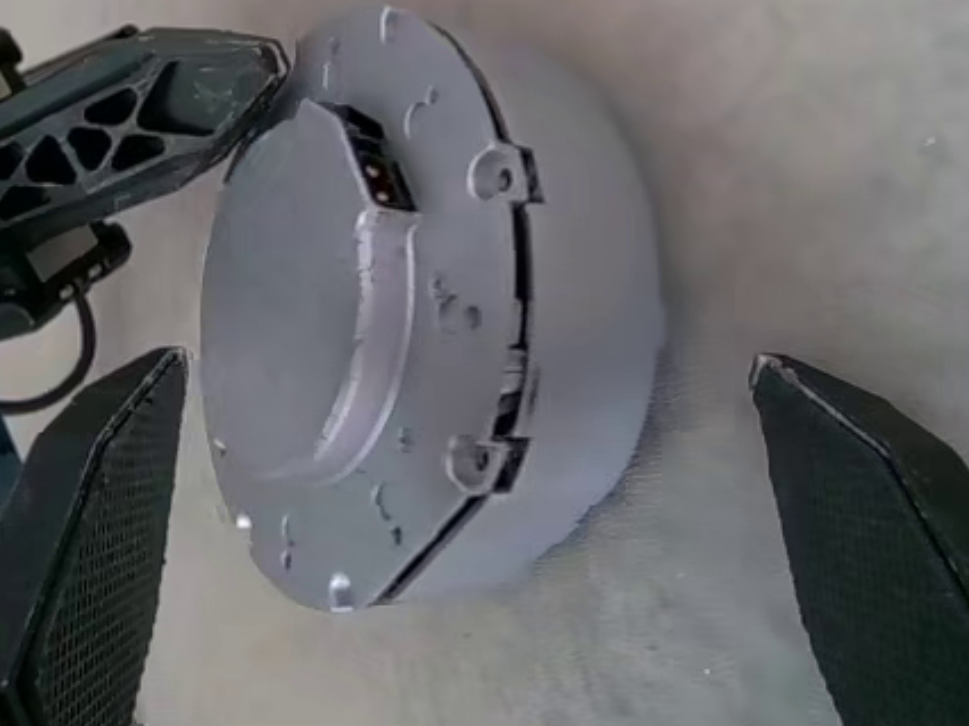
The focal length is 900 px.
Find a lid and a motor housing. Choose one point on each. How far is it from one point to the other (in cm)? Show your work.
Lid: at (394, 297), depth ~ 11.6 cm
Motor housing: at (574, 365), depth ~ 10.7 cm
Difference across the image ~ 2.2 cm
Depth difference = 11.6 - 10.7 = 0.9 cm
Straight-line distance = sqrt(difference across the image**2 + depth difference**2) = sqrt(2.2**2 + 0.9**2) = 2.4 cm
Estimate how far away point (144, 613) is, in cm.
8.3
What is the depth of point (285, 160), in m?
0.139
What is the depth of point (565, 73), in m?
0.131
